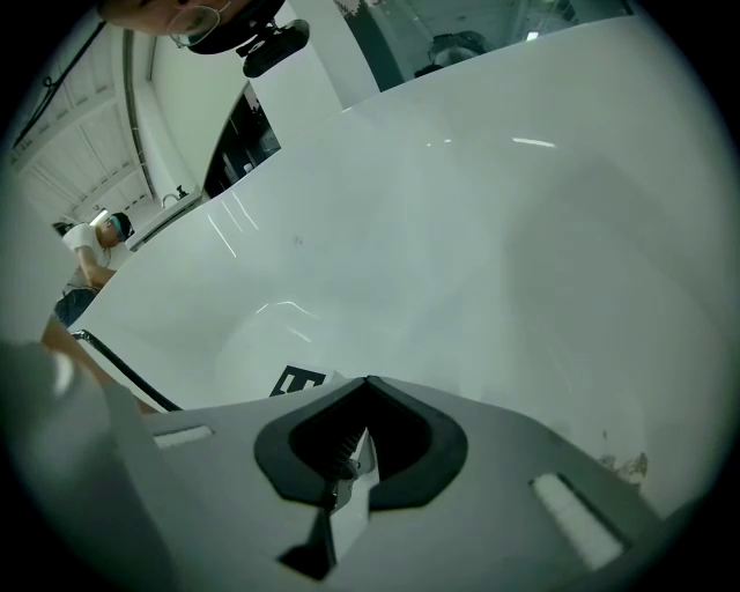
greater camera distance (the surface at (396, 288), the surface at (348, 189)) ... surface at (396, 288)
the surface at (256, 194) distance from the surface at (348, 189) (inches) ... 12.6
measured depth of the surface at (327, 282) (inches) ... 17.2
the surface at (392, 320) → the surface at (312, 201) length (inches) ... 11.5
